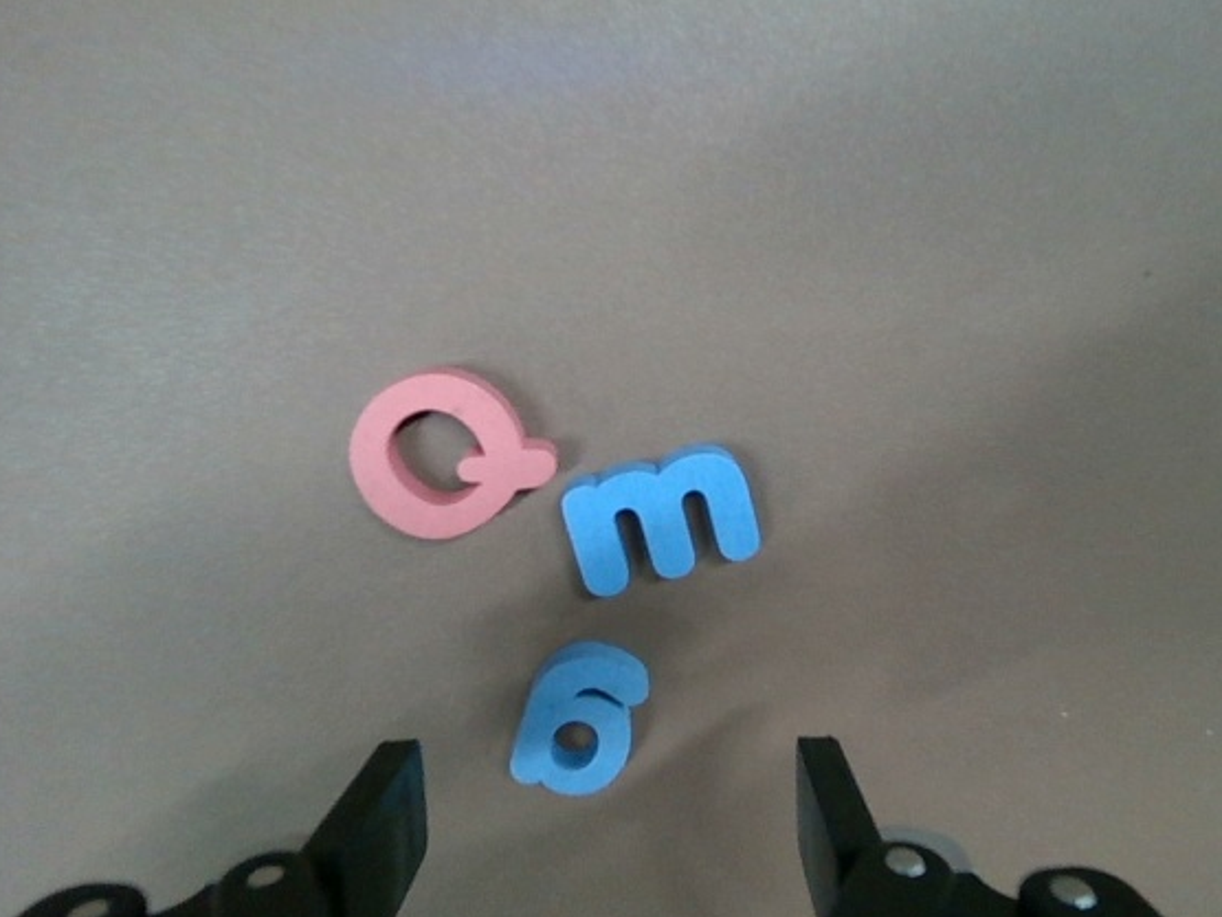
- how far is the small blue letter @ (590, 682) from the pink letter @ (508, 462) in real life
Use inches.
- Around 2.0 inches.
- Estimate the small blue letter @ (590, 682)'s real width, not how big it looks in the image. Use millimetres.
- Around 22 millimetres.
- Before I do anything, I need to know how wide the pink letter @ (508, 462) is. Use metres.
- Around 0.034 metres.
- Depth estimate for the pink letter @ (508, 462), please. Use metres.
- Around 0.164 metres.
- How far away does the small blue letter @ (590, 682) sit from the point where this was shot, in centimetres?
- Around 17.8 centimetres.
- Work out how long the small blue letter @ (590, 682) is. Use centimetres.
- Around 3.4 centimetres.
